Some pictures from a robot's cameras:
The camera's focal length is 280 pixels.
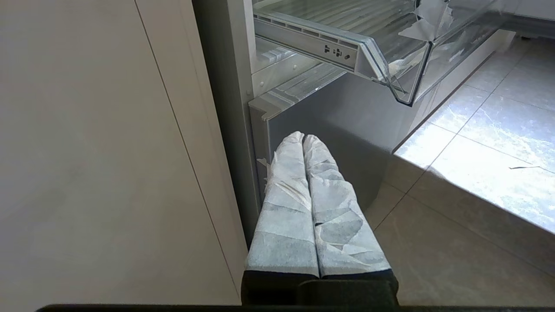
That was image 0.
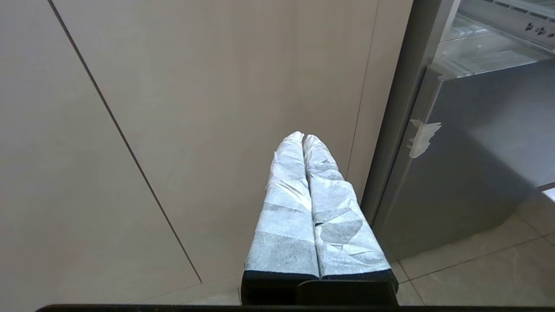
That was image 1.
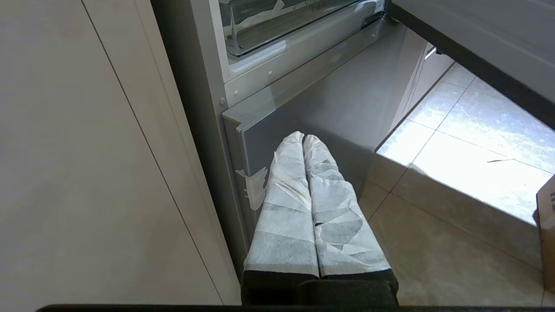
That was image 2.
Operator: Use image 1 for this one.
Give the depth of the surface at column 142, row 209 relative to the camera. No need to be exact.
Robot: Along the camera's viewing axis, the surface at column 142, row 209 is 618 millimeters out.
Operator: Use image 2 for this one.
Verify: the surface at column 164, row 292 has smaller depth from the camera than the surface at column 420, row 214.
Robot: Yes
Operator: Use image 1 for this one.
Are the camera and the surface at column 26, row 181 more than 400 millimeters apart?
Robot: Yes
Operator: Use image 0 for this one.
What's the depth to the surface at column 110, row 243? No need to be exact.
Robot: The distance from the camera to the surface at column 110, row 243 comes out to 436 millimeters.
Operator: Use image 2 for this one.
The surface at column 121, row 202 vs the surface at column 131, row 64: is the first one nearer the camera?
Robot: No
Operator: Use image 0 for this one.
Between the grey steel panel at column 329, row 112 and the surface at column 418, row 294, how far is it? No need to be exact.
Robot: As the crow flies, the surface at column 418, row 294 to the grey steel panel at column 329, row 112 is 976 millimeters.
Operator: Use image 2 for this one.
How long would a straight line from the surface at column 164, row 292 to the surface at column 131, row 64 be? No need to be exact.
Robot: The straight-line distance between the surface at column 164, row 292 and the surface at column 131, row 64 is 455 millimeters.
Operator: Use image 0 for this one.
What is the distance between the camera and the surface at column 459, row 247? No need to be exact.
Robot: The surface at column 459, row 247 sits 1250 millimeters from the camera.
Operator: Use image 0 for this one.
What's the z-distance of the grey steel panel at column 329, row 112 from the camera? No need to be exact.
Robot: In camera coordinates, the grey steel panel at column 329, row 112 has a depth of 575 millimeters.
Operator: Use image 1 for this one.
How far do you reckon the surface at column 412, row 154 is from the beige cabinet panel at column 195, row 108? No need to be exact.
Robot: The real-world distance between the surface at column 412, row 154 and the beige cabinet panel at column 195, row 108 is approximately 482 millimeters.
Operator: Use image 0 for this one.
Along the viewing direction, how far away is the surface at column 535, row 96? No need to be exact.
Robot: From the look of it, the surface at column 535, row 96 is 1804 millimeters from the camera.
